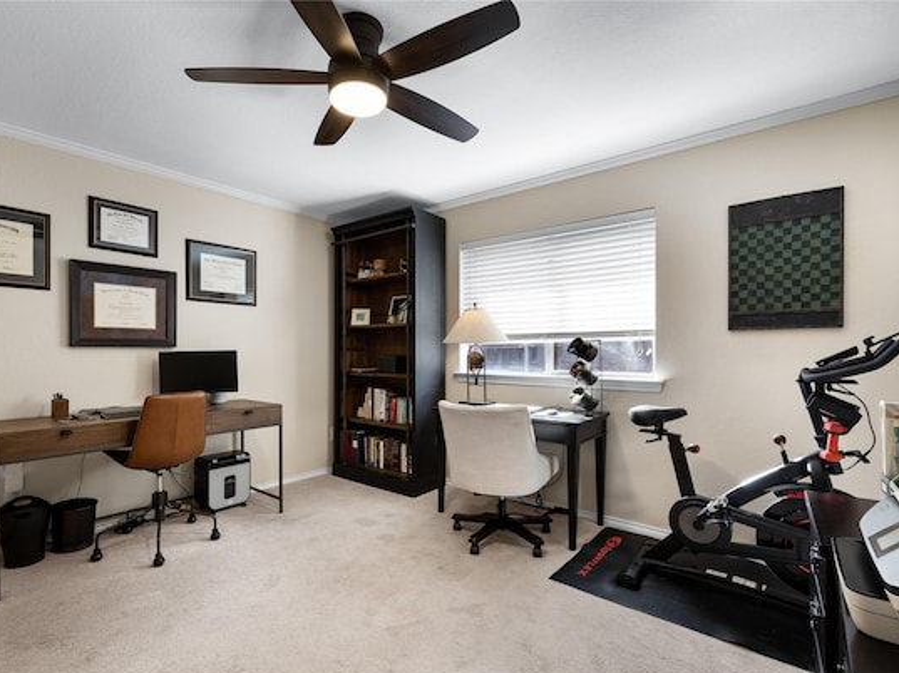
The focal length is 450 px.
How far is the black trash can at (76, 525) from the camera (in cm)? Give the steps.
Endpoints: (73, 498), (73, 552)
Physical span ≈ 31.1 cm
Span in the image = 552 − 498 = 54 px
Distance = focal length × physical span / span in the image = 450 × 31.1 / 54 = 259.2 cm
